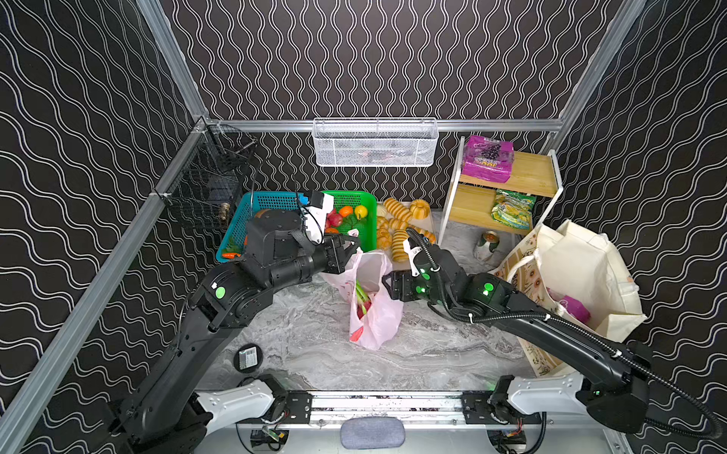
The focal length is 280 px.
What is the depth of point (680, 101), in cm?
59.7
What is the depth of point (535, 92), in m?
0.886
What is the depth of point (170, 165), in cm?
78.8
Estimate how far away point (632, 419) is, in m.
0.410
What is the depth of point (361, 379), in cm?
81.0
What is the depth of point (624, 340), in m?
0.667
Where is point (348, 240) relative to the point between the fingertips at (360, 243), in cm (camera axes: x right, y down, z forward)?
-2.1, -0.5, -3.2
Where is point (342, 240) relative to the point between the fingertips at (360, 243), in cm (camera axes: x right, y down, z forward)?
-2.8, -0.5, -8.9
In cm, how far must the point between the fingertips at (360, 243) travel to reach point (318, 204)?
12.2
